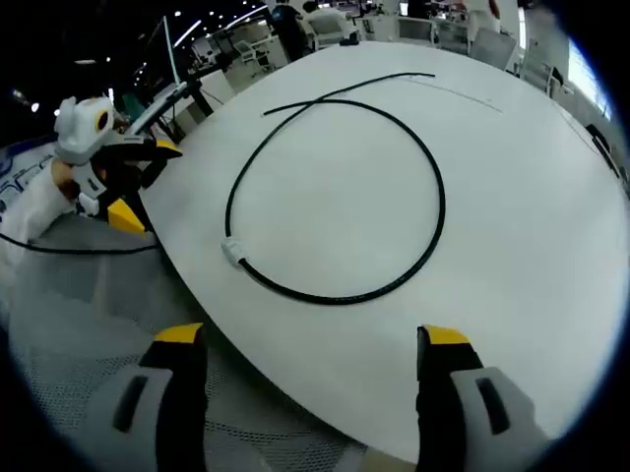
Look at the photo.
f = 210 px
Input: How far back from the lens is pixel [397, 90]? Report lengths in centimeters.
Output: Pixel [397, 90] sits about 31.0 centimeters away.
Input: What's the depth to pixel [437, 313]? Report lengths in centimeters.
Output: It's 13.9 centimeters away.
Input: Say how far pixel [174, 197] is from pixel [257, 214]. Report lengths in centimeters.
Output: It's about 22.2 centimeters.
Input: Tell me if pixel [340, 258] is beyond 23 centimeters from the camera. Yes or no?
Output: no
